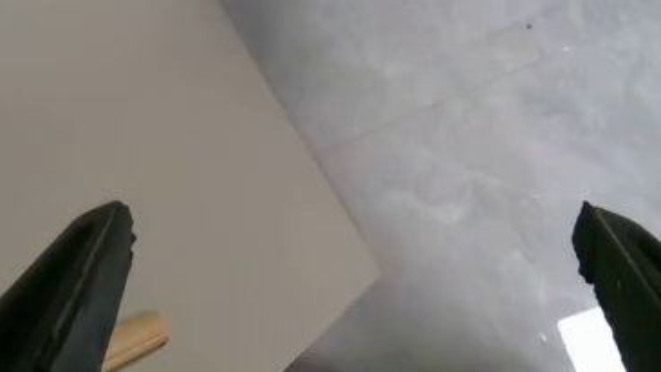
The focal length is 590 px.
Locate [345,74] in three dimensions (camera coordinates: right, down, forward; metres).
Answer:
(0.018, -0.132, 0.720)

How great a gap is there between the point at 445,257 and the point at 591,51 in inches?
10.84

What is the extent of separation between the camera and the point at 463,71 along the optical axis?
68.8 cm

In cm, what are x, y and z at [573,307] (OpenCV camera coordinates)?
(26.7, 13.5, 64.6)

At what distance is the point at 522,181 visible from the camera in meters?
0.66

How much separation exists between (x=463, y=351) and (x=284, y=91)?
0.38 m

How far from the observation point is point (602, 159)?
644mm

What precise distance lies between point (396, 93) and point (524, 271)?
252mm

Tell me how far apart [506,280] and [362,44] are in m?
0.32

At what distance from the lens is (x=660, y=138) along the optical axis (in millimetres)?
631

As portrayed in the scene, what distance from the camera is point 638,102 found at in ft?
2.10

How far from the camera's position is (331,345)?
0.72 metres

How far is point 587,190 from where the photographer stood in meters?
0.65

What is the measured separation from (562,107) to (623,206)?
126 mm

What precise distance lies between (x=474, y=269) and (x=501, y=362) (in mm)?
111

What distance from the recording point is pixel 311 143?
73.1 cm

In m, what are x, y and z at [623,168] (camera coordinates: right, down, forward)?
(0.312, -0.017, 0.638)

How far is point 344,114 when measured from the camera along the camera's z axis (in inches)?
28.31
